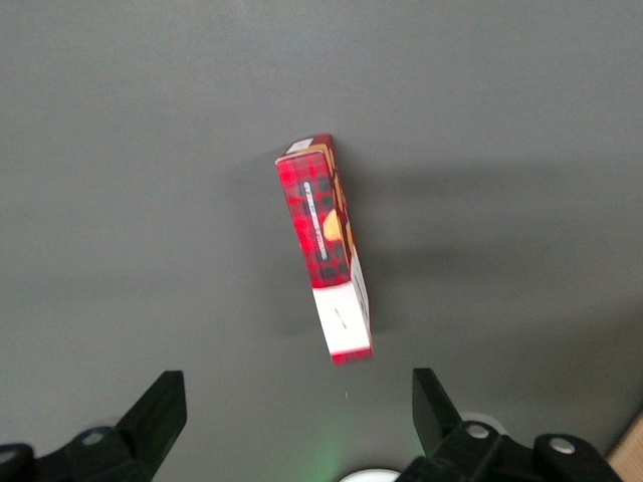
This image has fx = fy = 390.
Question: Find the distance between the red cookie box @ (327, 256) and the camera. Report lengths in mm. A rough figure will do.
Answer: 339 mm

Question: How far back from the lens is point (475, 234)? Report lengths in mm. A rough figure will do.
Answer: 436 mm

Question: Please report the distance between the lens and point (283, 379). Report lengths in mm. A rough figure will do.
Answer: 532 mm

